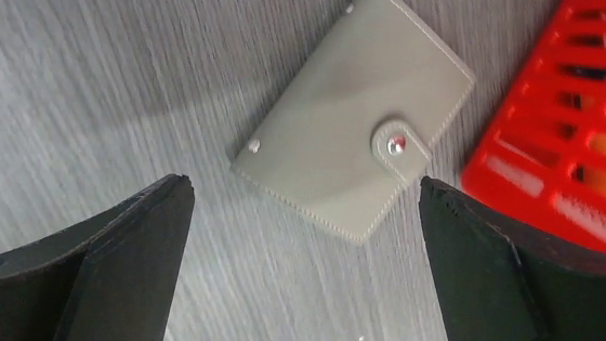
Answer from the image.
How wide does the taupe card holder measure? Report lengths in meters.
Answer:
0.10m
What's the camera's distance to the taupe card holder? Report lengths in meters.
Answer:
0.20m
